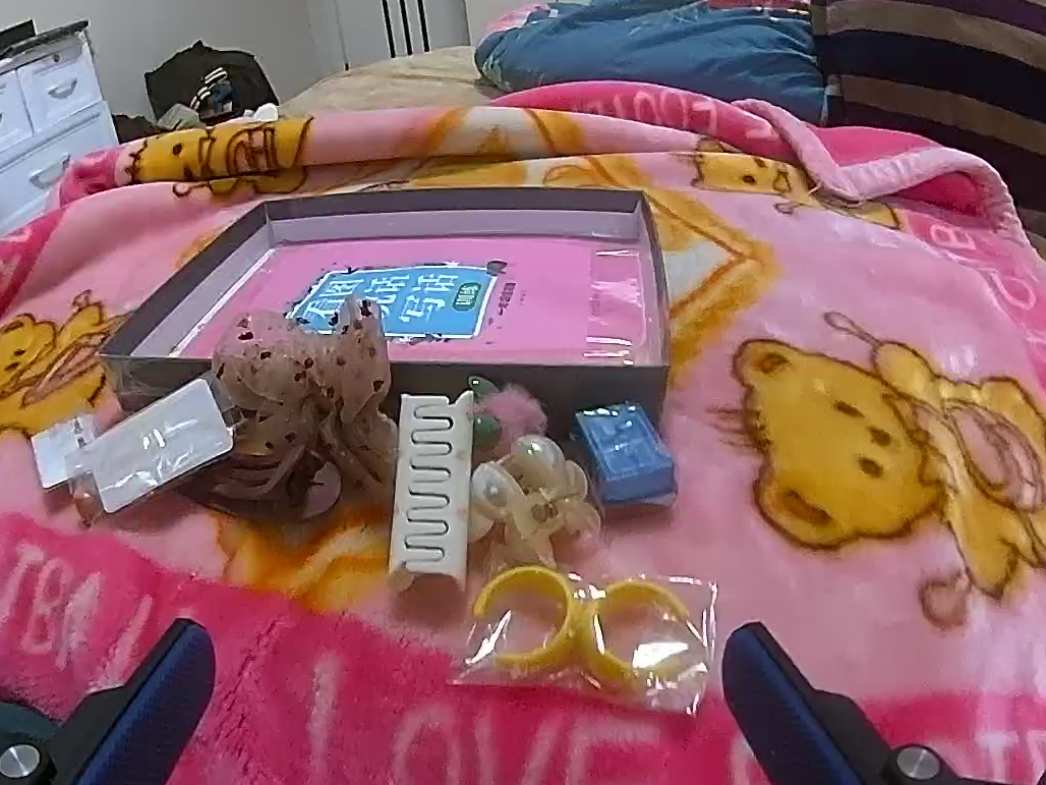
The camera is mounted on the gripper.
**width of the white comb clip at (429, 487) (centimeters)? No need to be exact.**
My estimate is 3 cm.

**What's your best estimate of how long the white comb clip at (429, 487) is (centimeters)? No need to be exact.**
I'd put the white comb clip at (429, 487) at 7 cm.

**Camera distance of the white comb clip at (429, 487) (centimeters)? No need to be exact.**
The white comb clip at (429, 487) sits about 22 cm away.

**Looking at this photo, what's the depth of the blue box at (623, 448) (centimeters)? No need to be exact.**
Depth: 24 cm.

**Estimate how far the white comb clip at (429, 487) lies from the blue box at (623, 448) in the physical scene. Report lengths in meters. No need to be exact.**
approx 0.08 m

